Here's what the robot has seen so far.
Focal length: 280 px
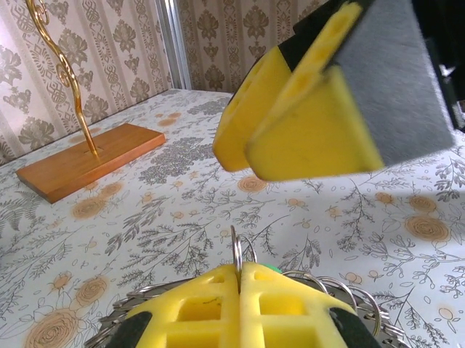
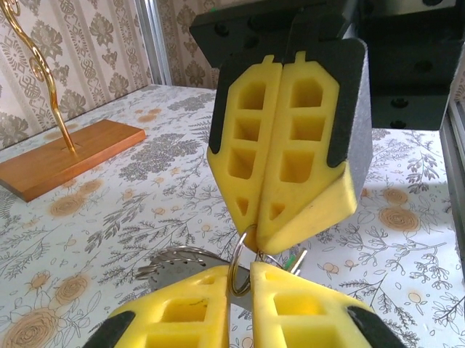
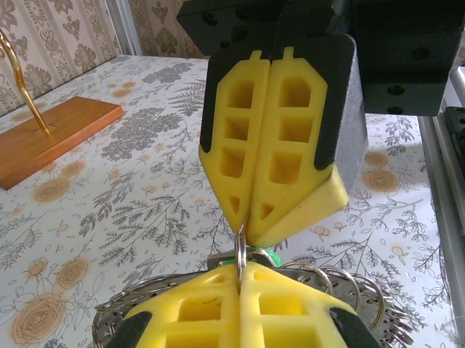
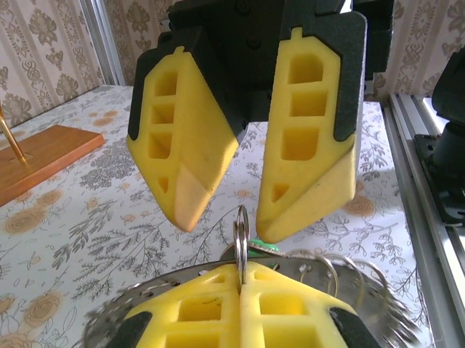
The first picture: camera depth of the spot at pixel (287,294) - 7.2 cm
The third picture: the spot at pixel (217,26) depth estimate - 11.7 cm
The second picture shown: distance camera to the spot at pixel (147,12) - 74.0 cm
